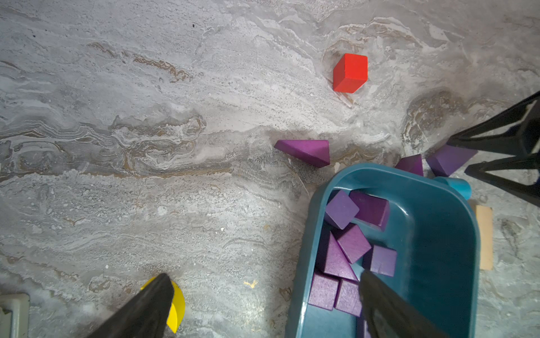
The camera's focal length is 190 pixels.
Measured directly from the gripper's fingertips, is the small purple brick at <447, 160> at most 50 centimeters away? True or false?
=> true
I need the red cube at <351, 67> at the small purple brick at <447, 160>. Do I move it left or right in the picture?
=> right
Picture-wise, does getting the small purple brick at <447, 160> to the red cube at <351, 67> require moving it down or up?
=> up
